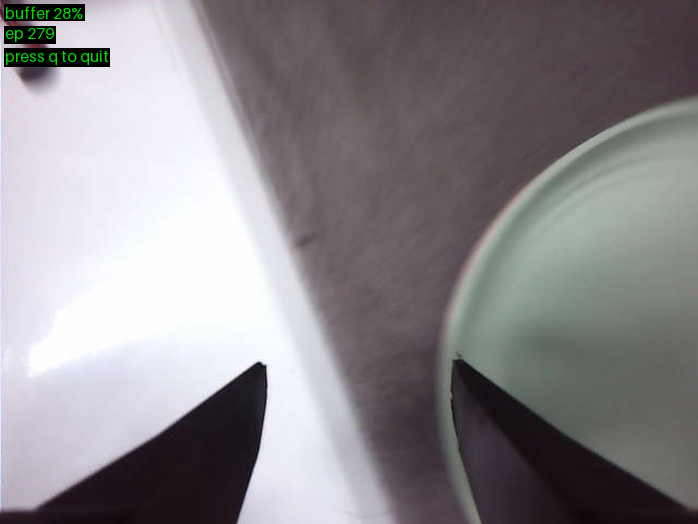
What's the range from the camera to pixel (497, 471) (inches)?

~3.6 inches

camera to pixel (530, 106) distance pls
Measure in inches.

~8.6 inches

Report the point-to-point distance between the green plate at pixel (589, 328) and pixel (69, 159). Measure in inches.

~9.9 inches

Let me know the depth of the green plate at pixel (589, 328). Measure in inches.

~8.4 inches

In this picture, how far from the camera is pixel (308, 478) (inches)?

~8.9 inches

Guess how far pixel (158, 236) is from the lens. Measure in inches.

~9.1 inches

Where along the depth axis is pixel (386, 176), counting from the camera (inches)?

~8.9 inches

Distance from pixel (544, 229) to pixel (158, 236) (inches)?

~6.9 inches

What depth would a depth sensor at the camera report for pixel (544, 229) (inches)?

~8.5 inches

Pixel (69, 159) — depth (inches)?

~9.3 inches

